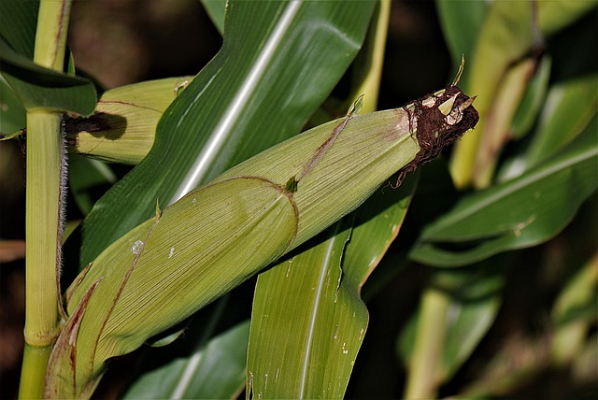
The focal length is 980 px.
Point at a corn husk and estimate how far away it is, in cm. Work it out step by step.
Pixel: (241, 227)
Opposite edges: (50, 362), (458, 89)
Apparent size = √((458 − 50)² + (362 − 89)²) = 491 px
Actual size ≈ 25.0 cm
Depth = focal length × actual size ÷ apparent size = 980 × 25.0 ÷ 491 = 49.9 cm
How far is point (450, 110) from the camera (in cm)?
48.3
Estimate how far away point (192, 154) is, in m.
0.585
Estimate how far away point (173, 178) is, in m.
0.579
